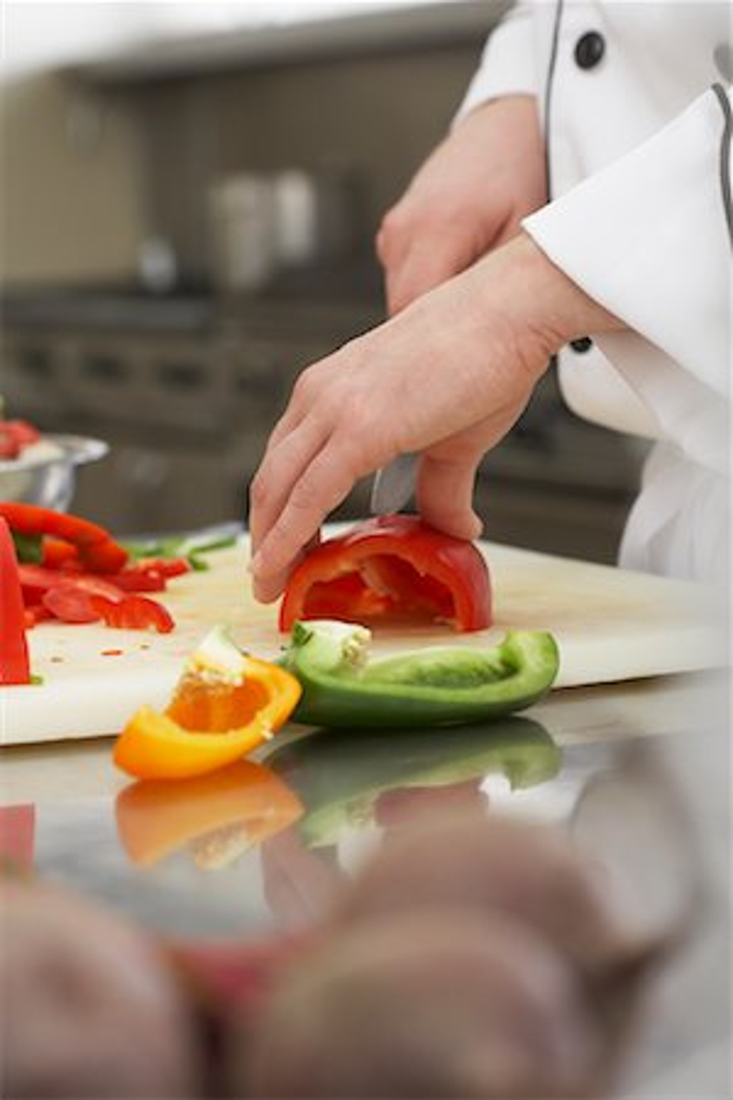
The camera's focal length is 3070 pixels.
[request] Check the length of the orange pepper slice at column 208, row 722. Use cm.
[reply] 6.9 cm
[request] Which sits further from the lens, the halved red bell pepper at column 392, row 578 or the orange pepper slice at column 208, row 722?
[reply] the halved red bell pepper
[request] width of the orange pepper slice at column 208, row 722? Use cm.
[reply] 3.5 cm
[request] wondering how long the chopped vegetable at column 414, row 678 is
Use cm.
[reply] 9.8 cm
